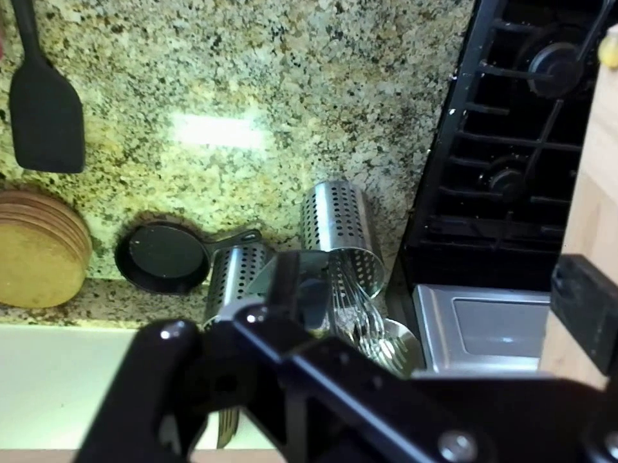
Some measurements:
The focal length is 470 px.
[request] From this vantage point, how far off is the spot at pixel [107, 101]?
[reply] 700 millimetres.
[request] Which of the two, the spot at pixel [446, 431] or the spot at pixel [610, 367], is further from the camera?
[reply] The spot at pixel [610, 367].
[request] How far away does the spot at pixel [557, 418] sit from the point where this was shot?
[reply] 82 millimetres.
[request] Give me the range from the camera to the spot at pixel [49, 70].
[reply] 667 millimetres.
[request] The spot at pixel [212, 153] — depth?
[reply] 753 millimetres.
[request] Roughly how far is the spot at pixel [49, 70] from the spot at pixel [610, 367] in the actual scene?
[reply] 740 millimetres.
